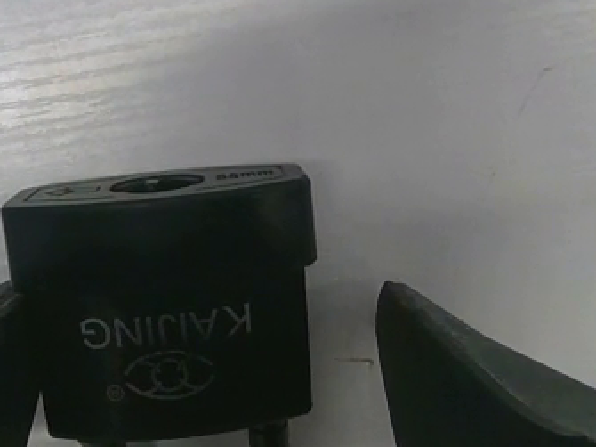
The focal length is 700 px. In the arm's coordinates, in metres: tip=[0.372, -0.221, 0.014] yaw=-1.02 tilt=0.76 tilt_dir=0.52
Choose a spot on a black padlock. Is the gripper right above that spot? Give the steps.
Black padlock: at (162, 278)
Spot straight below the gripper: (210, 290)
Offset right in the picture ≈ -0.009 m
Offset up in the picture ≈ 0.009 m
Picture right, in the arm's axes = (cos(yaw), sin(yaw)) = (cos(-1.02), sin(-1.02)) = (0.523, -0.852)
Picture up, in the arm's axes = (-sin(yaw), cos(yaw)) = (0.852, 0.523)
Move = offset right × picture right + offset up × picture up = -0.009 × (0.523, -0.852) + 0.009 × (0.852, 0.523) = (0.003, 0.012) m
Target = tip + move = (0.372, -0.221) + (0.003, 0.012) = (0.375, -0.209) m
Length of the move = √(0.003² + 0.012²) = 0.012 m
Lined up (within 0.02 m)? 0.012 < 0.02, so yes
